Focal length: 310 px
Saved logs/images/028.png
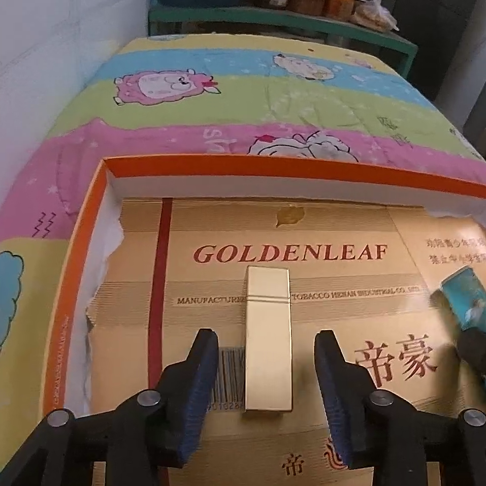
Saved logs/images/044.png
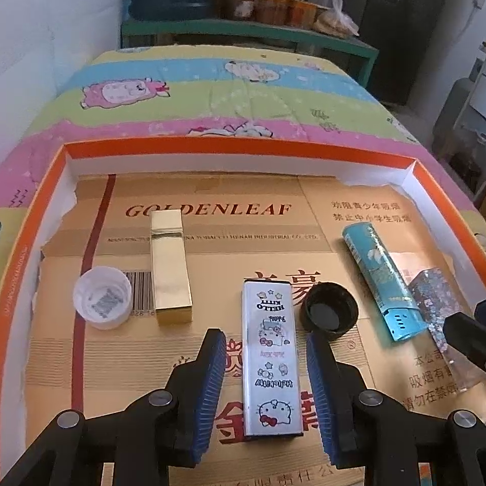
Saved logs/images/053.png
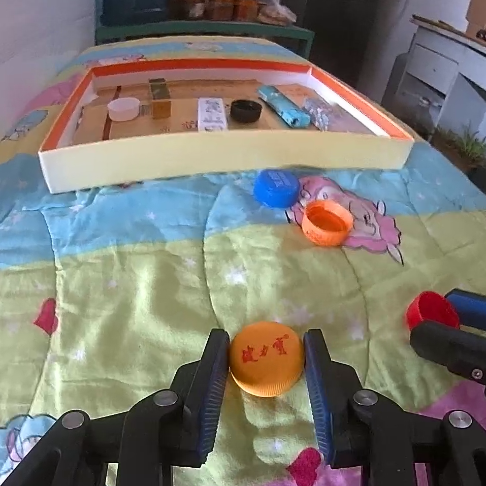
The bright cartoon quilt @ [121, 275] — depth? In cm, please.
14.5

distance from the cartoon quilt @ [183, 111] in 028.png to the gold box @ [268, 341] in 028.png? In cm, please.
23.1

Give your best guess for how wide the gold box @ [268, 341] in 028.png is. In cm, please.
1.8

